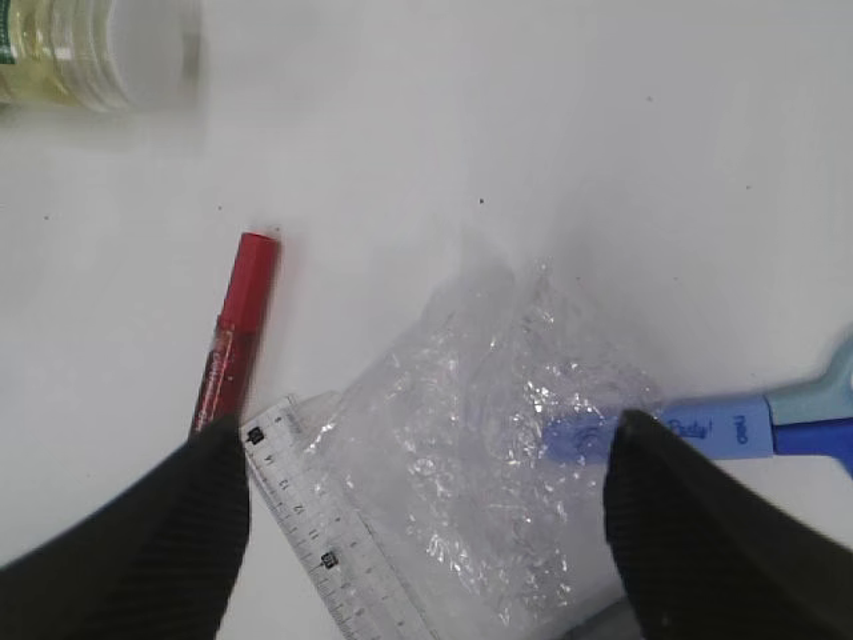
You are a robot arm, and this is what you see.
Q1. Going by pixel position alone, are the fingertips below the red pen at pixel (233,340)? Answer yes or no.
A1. Yes

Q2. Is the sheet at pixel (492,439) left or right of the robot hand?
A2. Right

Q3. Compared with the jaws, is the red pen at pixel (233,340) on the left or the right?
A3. Left

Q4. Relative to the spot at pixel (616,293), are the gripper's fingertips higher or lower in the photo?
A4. Lower

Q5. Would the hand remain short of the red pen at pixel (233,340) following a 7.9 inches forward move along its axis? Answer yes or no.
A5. No

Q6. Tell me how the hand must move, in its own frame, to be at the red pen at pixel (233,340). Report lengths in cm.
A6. Left by 6.2 centimetres, then down by 3.2 centimetres, then forward by 9.6 centimetres

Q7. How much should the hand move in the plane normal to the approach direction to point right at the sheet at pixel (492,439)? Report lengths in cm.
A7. Right by 2.4 centimetres, then down by 6.1 centimetres

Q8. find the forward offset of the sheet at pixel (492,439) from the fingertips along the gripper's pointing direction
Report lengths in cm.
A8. Approximately 7.8 centimetres

